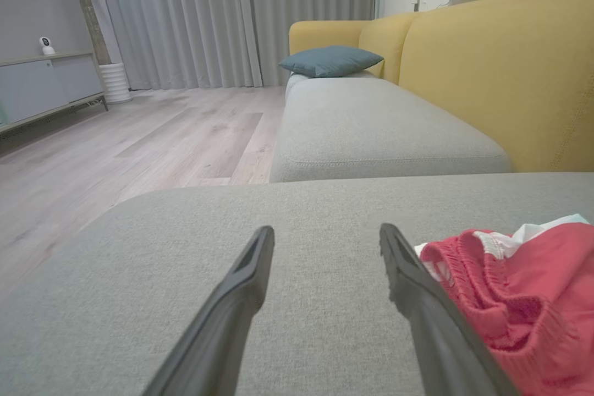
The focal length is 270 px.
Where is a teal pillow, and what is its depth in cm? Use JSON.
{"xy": [336, 61], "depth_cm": 151.6}
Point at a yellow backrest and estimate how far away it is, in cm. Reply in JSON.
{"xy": [551, 70], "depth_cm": 53.9}
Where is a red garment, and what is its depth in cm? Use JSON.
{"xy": [581, 340], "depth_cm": 15.2}
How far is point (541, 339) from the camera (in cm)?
13.7
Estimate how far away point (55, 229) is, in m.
0.919
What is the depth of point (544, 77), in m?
0.558
